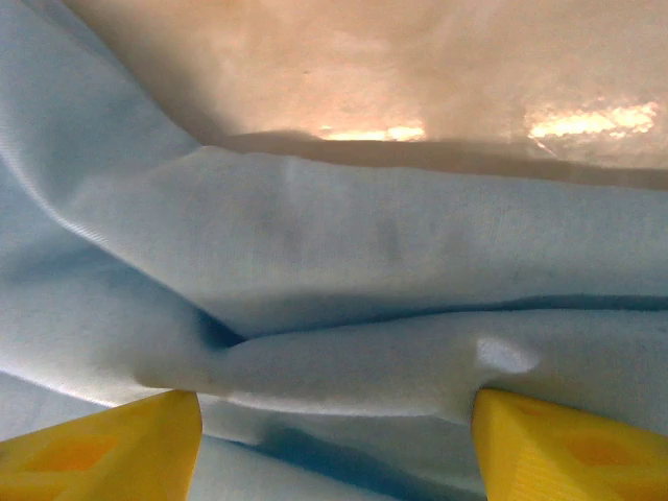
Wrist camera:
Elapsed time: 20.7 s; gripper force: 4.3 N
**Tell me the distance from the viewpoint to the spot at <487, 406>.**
Roughly 3.3 inches.

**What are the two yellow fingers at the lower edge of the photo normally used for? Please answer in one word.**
Gripping

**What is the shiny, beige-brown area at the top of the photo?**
It is a smooth, glossy surface that reflects light.

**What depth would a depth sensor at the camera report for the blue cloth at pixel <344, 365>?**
Roughly 3.5 inches.

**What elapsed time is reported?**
The reported elapsed time is 20.7 s.

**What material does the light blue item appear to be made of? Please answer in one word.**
Fabric

